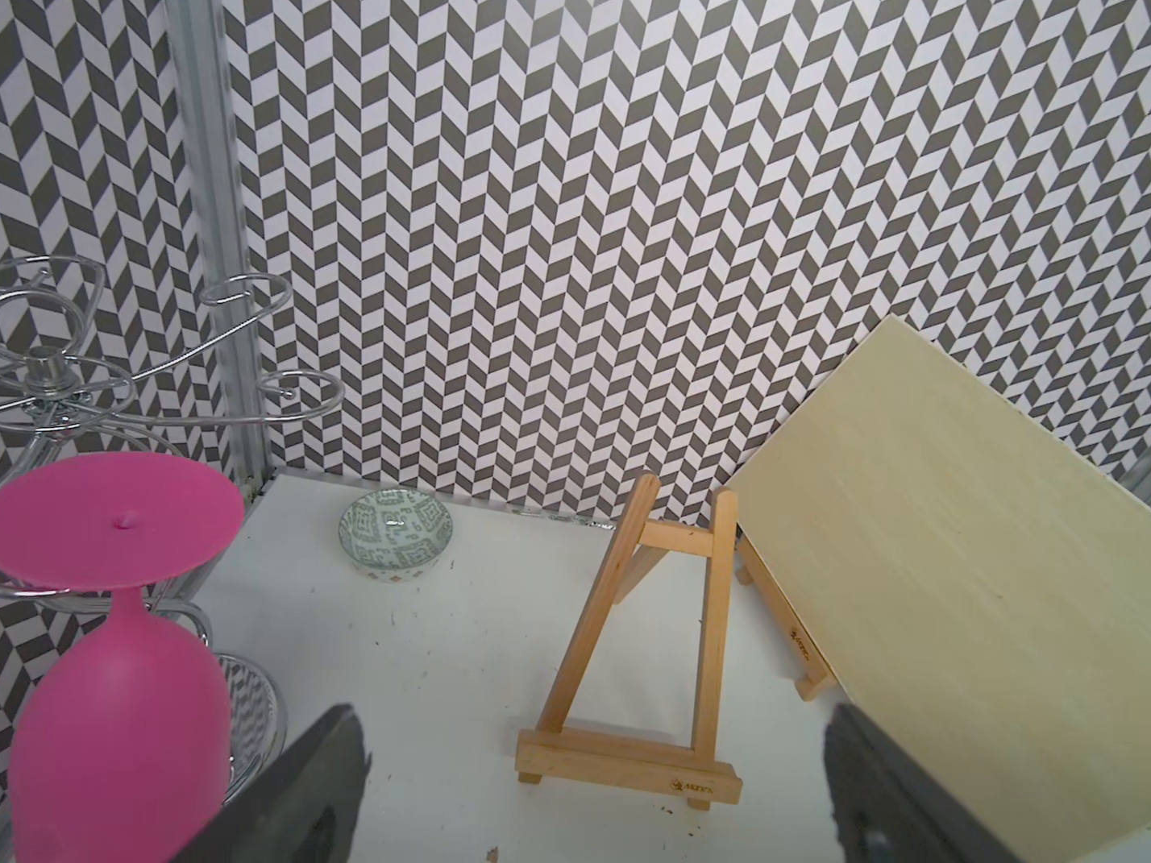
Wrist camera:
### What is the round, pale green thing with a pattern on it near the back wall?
A small bowl

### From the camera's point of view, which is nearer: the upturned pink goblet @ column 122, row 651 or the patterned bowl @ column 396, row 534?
The upturned pink goblet.

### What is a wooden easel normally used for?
Holding up a picture or canvas

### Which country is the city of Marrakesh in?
Morocco

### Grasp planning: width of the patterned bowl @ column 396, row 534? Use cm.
12.3 cm.

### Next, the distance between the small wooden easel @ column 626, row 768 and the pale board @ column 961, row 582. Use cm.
33.3 cm.

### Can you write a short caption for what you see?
A pink goblet hangs upside down on a metal rack beside wooden easels and a patterned bowl.

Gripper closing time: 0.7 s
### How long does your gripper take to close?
My gripper takes 0.7 seconds to close.

